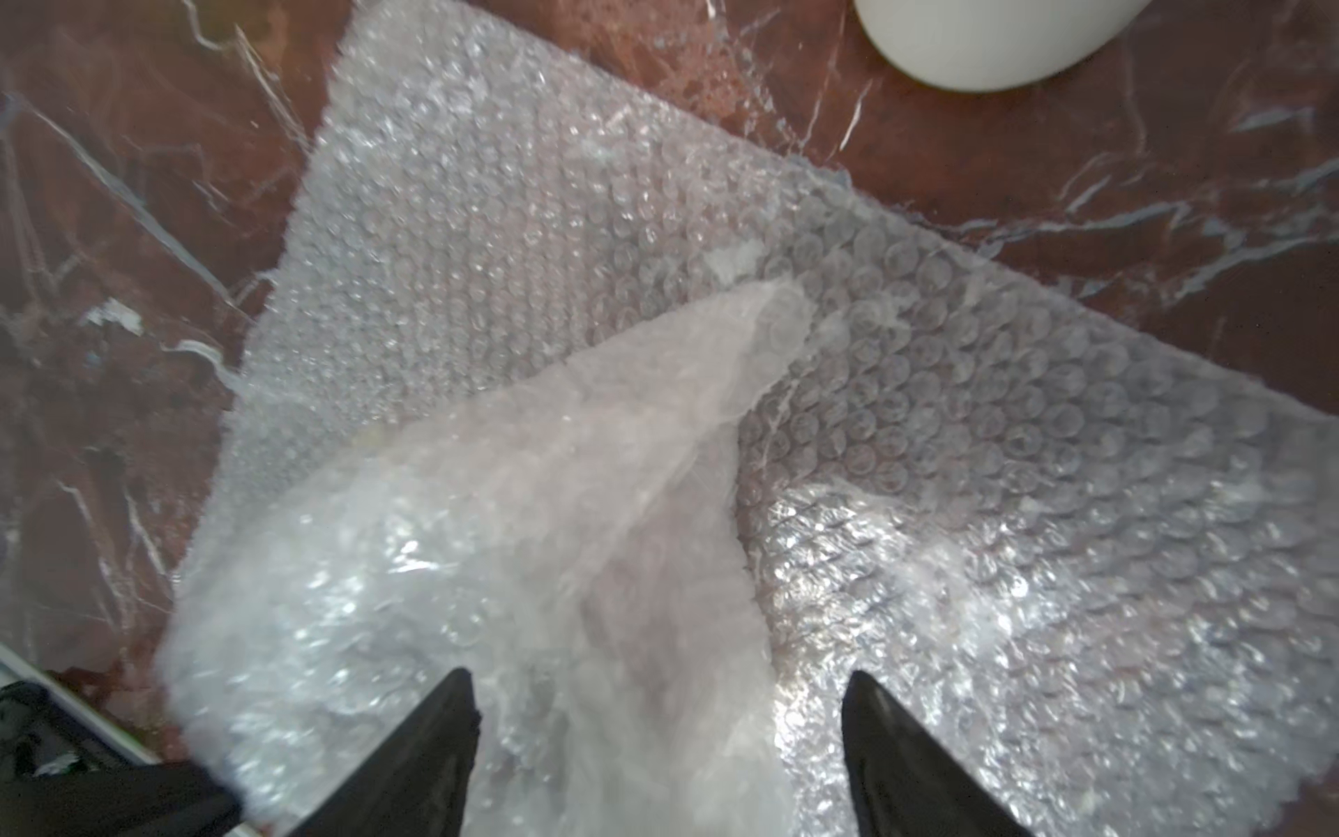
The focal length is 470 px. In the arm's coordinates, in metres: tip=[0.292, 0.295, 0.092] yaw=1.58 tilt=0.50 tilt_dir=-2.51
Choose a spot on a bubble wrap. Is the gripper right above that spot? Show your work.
Bubble wrap: at (1039, 518)
Where the gripper would land: (722, 557)
Offset right in the picture ≈ 0.097 m
Offset up in the picture ≈ 0.020 m
Picture right, in the arm's axes = (cos(yaw), sin(yaw)) = (cos(1.58), sin(1.58)) = (-0.009, 1.000)
Picture up, in the arm's axes = (-sin(yaw), cos(yaw)) = (-1.000, -0.009)
Move = offset right * picture right + offset up * picture up = 0.097 * (-0.009, 1.000) + 0.020 * (-1.000, -0.009) = (-0.021, 0.097) m
Goal = tip + move = (0.292, 0.295) + (-0.021, 0.097) = (0.271, 0.392) m
Distance to move = sqrt((-0.021)^2 + 0.097^2) = 0.099 m
Lined up (within 0.02 m)? 0.099 >= 0.02, so no
